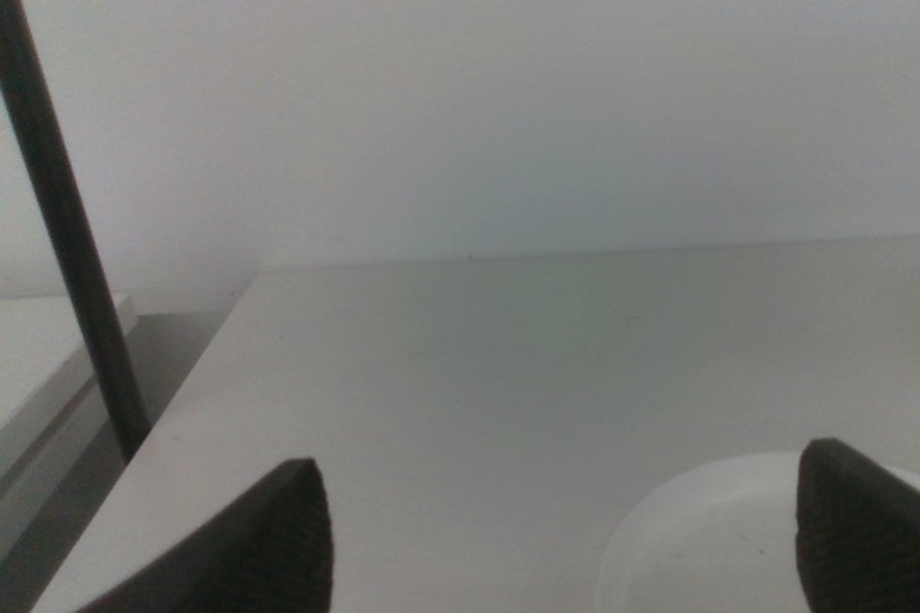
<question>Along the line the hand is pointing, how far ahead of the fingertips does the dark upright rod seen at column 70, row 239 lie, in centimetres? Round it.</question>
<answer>28</answer>
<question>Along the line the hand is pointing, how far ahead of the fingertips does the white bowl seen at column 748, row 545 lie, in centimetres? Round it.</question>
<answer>17</answer>
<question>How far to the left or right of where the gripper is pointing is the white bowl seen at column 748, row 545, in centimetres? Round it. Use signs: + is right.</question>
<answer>+8</answer>
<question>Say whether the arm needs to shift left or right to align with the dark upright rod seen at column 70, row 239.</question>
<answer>left</answer>
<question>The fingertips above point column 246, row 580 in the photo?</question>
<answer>yes</answer>
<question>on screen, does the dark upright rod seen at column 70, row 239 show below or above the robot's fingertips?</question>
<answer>above</answer>
